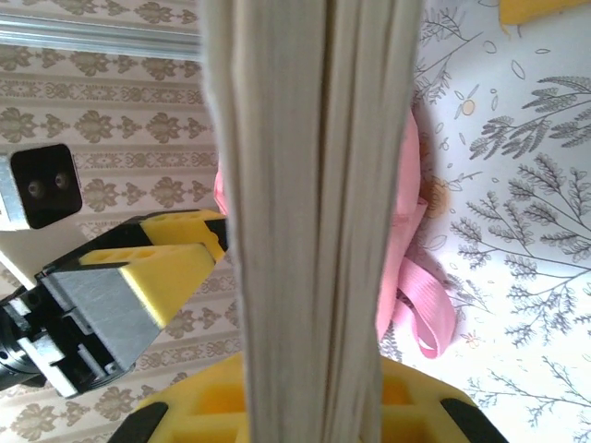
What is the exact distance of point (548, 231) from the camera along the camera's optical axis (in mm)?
180

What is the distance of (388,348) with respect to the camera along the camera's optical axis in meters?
0.319

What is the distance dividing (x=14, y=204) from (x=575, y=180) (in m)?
0.273

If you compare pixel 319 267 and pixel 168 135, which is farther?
pixel 168 135

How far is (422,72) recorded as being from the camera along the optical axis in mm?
253

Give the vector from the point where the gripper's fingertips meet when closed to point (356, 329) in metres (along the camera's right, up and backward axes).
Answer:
(0.008, 0.019, 0.039)

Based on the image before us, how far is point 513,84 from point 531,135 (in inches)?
1.18

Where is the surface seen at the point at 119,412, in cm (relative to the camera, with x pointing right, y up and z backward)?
(-36.3, -38.8, -72.5)

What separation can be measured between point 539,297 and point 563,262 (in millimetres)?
24

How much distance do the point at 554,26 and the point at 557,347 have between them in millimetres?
157

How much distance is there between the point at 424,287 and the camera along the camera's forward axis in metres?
0.250

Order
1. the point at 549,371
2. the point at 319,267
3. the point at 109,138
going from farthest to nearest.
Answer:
the point at 109,138 → the point at 549,371 → the point at 319,267

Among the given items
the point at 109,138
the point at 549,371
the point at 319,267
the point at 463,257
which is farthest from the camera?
the point at 109,138

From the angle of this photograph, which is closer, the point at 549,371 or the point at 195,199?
the point at 549,371

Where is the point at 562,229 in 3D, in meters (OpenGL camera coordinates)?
(0.129, -0.004, -0.173)

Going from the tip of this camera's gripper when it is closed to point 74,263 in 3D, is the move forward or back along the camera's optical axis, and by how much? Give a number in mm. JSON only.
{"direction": "forward", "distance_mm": 81}

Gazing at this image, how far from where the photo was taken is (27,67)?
69.5 centimetres

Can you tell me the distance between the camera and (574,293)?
0.170 metres

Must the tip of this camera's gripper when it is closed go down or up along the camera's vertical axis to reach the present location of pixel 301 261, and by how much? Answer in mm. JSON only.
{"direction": "up", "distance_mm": 30}

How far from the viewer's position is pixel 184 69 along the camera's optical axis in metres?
0.803

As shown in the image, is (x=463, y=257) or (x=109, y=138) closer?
(x=463, y=257)

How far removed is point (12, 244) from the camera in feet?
0.624

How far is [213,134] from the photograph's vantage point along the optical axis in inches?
32.29

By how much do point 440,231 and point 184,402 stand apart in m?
0.223

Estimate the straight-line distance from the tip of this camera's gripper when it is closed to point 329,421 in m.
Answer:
0.037

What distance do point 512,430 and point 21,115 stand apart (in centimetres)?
88.0

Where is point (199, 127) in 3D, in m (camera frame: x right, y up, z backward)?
(-0.221, 0.210, -0.810)
